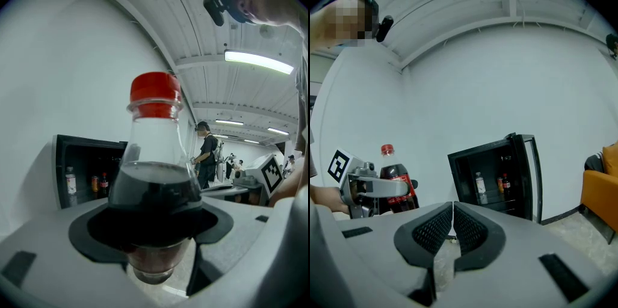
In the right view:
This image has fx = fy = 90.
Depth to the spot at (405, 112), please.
1.026m
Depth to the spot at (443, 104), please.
0.952m
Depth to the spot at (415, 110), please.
1.022m
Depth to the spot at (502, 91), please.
0.824m
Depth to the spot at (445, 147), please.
0.955m
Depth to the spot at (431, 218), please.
0.068m
